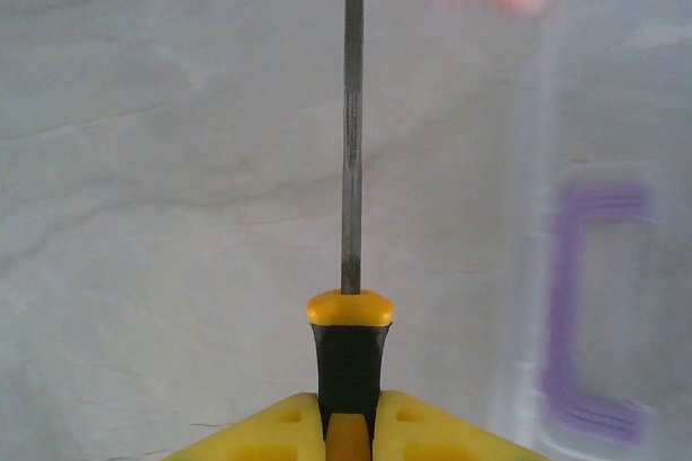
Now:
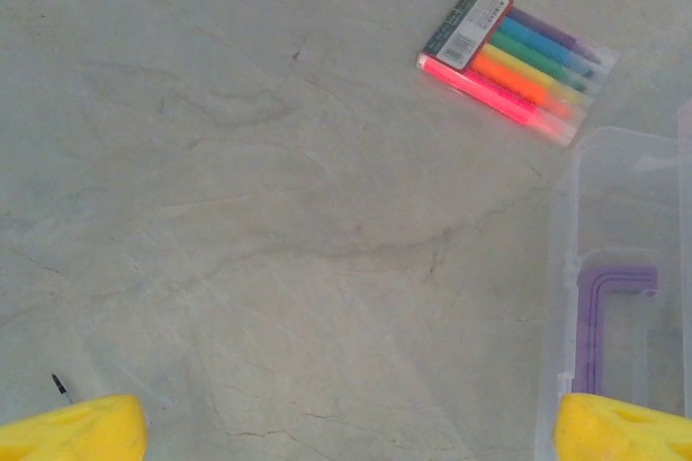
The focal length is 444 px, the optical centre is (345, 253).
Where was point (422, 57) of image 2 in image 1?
out of view
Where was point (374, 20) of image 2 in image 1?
out of view
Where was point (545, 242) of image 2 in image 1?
[505, 160]
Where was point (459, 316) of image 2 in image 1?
[391, 274]
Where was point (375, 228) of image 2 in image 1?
[267, 160]
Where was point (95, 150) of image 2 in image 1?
out of view
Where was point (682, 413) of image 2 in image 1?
[667, 367]
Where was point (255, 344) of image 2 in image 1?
[113, 341]
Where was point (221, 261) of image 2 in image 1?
[47, 228]
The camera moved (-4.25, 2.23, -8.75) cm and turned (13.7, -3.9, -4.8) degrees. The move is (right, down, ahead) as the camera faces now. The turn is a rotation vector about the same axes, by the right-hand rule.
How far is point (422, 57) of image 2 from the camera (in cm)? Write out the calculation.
Match in image 1: out of view, so can't triangulate
Depth by eye ≈ 34.5 cm
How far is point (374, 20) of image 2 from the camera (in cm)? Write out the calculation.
Match in image 1: out of view, so can't triangulate
Depth by eye ≈ 37.0 cm
